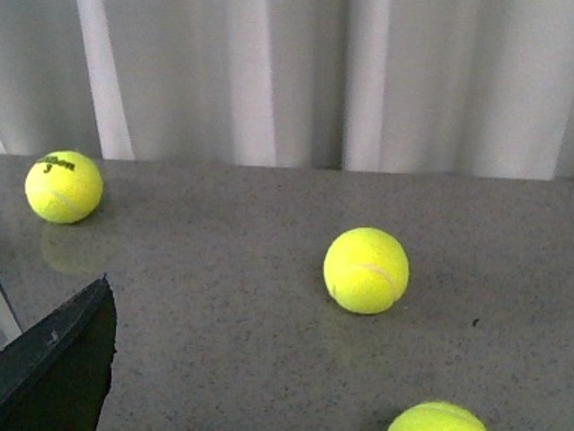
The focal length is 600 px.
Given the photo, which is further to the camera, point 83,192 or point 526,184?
point 526,184

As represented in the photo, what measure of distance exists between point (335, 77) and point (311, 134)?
72mm

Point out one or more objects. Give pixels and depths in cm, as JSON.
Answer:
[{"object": "plain ball", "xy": [366, 268], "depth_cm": 45.7}]

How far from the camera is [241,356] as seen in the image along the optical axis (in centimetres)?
45.7

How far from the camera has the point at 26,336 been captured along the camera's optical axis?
3.36 inches

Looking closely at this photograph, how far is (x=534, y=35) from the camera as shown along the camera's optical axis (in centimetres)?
57.9

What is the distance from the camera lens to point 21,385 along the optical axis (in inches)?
3.03

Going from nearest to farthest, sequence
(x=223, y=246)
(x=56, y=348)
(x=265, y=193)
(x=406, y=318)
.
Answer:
(x=56, y=348)
(x=406, y=318)
(x=223, y=246)
(x=265, y=193)

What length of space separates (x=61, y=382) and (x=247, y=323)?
40.4cm

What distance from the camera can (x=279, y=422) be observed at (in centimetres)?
40.9

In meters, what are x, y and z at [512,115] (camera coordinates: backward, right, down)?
(-0.637, 0.246, -0.109)

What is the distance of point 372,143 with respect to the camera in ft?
2.162

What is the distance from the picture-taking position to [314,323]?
1.589 feet

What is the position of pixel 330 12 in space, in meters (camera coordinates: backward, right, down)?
(-0.600, 0.045, -0.208)

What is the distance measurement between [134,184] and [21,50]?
0.189 metres

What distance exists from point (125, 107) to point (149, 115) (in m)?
0.032

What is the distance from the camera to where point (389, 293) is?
18.28 inches

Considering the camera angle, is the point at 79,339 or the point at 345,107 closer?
the point at 79,339
